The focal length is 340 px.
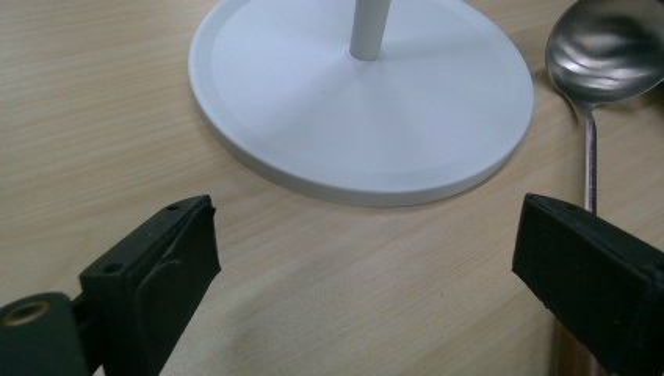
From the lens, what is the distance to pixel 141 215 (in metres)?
0.14

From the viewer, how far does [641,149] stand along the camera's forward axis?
0.20 meters

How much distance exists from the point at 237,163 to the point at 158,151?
0.04m

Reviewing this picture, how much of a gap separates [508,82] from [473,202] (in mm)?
89

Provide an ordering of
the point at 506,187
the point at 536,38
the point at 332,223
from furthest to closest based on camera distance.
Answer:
the point at 536,38 > the point at 506,187 > the point at 332,223

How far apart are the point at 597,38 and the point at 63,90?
0.30 meters

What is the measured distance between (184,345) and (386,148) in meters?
0.12

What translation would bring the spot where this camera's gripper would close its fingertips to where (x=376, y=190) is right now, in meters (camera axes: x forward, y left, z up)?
(0.038, -0.010, 0.006)

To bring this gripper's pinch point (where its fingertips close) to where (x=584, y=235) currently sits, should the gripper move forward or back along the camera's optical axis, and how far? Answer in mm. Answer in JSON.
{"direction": "back", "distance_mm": 41}

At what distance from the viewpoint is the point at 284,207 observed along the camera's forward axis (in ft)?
0.50

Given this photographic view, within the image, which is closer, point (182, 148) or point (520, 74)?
point (182, 148)

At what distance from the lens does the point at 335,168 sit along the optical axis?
15.5 cm

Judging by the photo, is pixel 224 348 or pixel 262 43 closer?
pixel 224 348

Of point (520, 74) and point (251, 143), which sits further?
point (520, 74)

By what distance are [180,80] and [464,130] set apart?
15.9 cm

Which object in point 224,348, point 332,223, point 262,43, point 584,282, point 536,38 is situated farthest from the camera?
point 536,38

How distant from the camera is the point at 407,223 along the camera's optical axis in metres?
0.15

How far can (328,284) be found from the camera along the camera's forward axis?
0.14 metres

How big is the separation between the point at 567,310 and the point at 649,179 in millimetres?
165

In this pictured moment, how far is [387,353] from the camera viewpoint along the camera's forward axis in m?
0.12

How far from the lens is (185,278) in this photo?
0.07m

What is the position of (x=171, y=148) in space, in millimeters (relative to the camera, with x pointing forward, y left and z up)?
(166, 78, 19)

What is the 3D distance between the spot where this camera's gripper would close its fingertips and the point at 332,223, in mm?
41

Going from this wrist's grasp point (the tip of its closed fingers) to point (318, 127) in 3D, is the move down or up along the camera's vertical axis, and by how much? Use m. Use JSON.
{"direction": "up", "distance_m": 0.036}

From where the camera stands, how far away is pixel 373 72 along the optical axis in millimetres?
197

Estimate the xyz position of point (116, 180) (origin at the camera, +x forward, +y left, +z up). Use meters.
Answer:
(0.153, 0.097, 0.003)

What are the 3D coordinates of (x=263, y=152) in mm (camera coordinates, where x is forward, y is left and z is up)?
(156, 31, 16)
